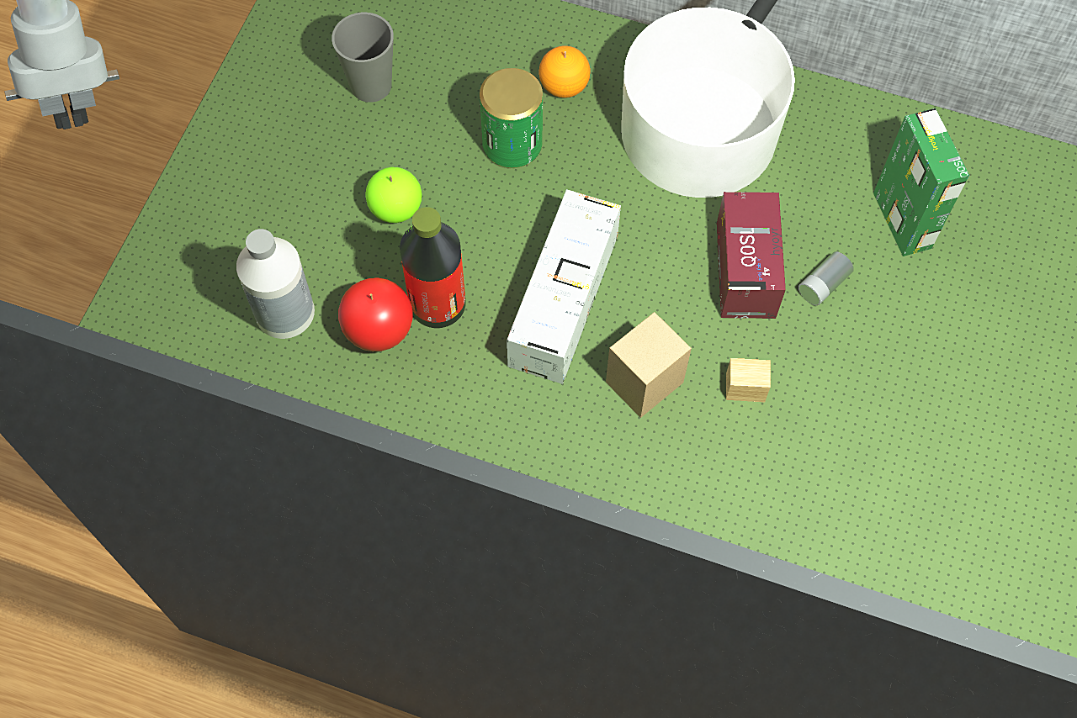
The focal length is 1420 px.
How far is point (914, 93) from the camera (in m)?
2.160
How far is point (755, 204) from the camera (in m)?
1.636
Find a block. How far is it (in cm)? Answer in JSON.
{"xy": [748, 380], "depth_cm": 157.6}
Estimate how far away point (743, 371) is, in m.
1.581
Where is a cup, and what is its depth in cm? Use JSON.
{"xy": [365, 44], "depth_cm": 176.5}
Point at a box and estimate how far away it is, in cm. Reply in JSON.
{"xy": [750, 255], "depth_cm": 160.8}
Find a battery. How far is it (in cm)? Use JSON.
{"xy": [825, 278], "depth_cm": 164.1}
